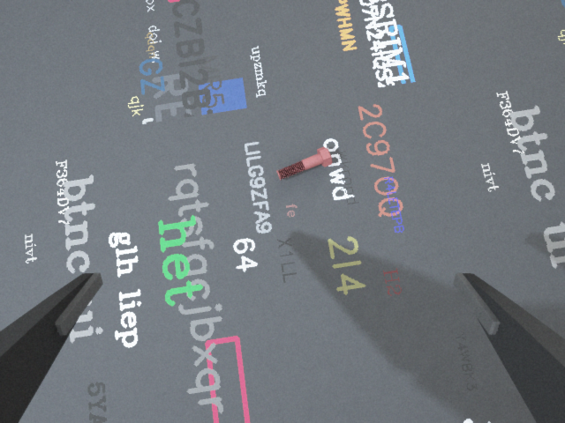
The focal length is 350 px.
Distance of the bolt at x=307, y=163 from the lens? A rough figure will do.
about 187 millimeters
What depth does the camera see pixel x=322, y=73 at? A rough figure will do.
about 204 millimeters
I'm wondering how far the bolt at x=307, y=163 is from pixel x=169, y=121. A rough figure will do.
about 84 millimeters
